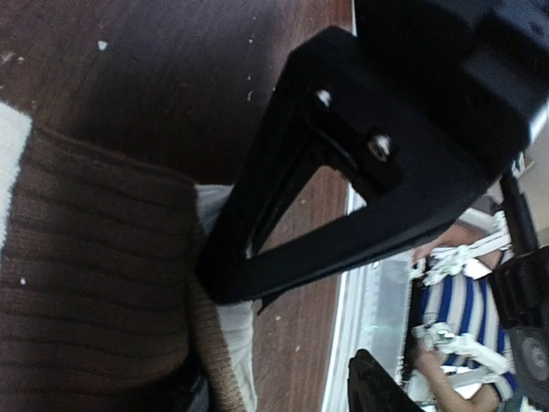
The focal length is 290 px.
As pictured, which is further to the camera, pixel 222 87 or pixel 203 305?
pixel 222 87

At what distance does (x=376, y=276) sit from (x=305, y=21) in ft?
0.84

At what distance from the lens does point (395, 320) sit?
1.535 ft

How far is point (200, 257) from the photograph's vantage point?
3.27 inches

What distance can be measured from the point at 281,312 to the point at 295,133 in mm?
92

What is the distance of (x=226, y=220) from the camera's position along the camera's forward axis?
0.08 metres

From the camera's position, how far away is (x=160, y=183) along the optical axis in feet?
0.24

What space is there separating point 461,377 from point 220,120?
96.9 centimetres

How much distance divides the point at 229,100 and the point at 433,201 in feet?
0.28

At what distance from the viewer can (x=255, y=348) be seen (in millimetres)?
119

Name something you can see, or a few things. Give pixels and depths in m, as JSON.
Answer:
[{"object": "sock", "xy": [87, 284], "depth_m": 0.055}]

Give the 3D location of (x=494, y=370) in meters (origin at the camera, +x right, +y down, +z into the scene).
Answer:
(0.664, 0.486, 0.643)

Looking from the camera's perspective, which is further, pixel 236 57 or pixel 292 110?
pixel 236 57

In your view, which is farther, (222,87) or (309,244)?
(222,87)

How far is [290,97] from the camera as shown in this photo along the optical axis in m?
0.08

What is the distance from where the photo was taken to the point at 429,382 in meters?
0.68

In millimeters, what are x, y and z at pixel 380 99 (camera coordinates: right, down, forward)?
(24, -28, 63)

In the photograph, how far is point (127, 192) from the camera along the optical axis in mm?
65
